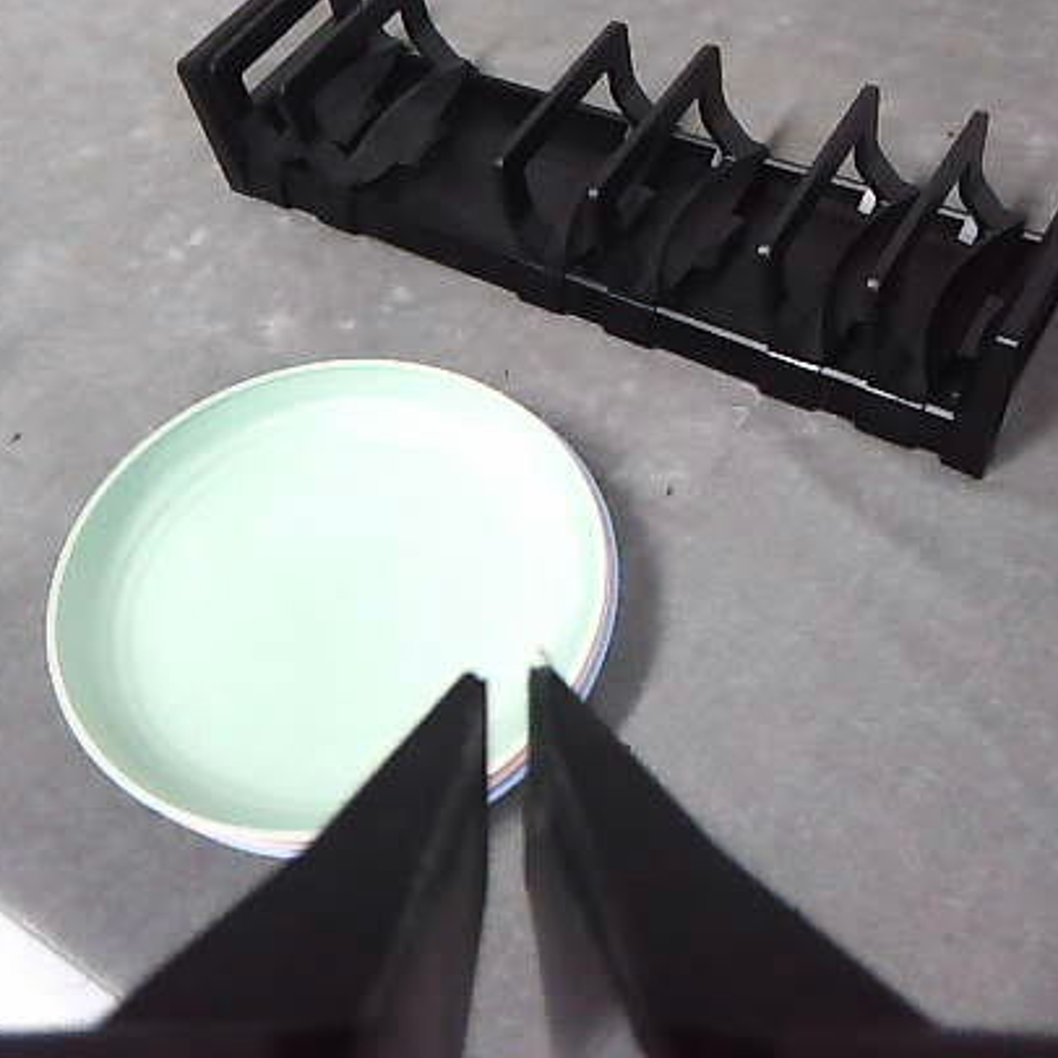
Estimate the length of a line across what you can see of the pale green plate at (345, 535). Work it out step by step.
Actual size ≈ 21.2 cm
Edge pixels: (52, 678), (608, 519)
Size in pixels = √((608 − 52)² + (678 − 519)²) = 578 px
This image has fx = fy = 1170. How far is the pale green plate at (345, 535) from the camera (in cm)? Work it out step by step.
Distance from the camera = focal length × actual size ÷ size in pixels = 1170 × 21.2 ÷ 578 = 42.9 cm
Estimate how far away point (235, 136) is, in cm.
59.4
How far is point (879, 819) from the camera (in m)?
0.383
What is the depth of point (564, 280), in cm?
52.0
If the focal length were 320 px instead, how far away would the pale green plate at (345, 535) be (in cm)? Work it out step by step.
Distance from the camera = focal length × actual size ÷ size in pixels = 320 × 21.2 ÷ 578 = 11.7 cm
